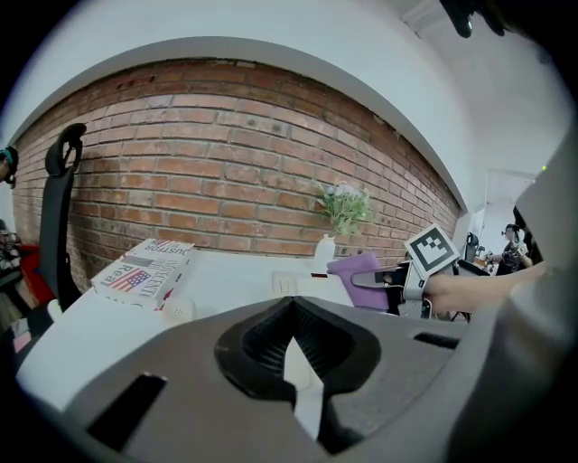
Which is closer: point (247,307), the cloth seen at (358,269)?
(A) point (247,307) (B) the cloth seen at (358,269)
A
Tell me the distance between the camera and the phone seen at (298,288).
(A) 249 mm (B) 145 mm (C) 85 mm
A
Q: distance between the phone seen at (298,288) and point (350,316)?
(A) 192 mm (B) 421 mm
A
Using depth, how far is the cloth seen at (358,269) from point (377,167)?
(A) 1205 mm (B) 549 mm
B
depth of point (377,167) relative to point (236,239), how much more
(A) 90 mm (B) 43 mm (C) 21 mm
A
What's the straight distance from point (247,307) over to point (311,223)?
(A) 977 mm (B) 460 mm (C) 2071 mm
B
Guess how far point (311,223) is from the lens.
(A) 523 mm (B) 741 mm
A
